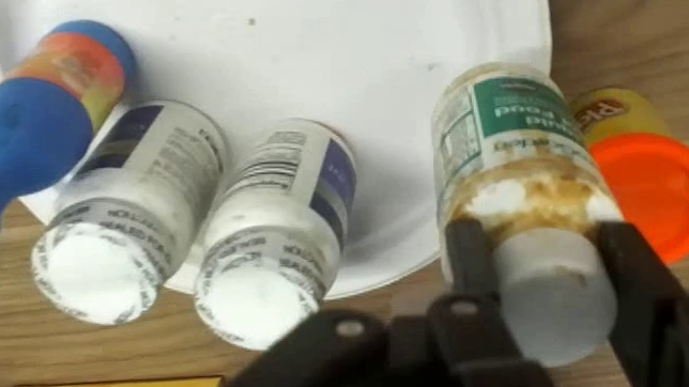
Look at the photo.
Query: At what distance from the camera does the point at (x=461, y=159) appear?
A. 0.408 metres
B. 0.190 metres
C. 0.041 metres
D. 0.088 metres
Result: B. 0.190 metres
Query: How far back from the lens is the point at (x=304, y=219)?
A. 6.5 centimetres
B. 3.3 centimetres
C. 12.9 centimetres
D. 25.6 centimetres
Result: D. 25.6 centimetres
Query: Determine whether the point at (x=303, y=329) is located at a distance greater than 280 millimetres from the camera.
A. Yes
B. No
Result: B. No
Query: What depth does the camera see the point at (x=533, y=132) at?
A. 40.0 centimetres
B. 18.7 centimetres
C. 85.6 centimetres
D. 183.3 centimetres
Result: B. 18.7 centimetres
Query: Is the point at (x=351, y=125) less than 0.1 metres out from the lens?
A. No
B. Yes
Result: A. No
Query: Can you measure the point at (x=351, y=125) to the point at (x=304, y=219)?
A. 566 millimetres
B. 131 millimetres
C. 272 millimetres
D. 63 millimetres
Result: D. 63 millimetres
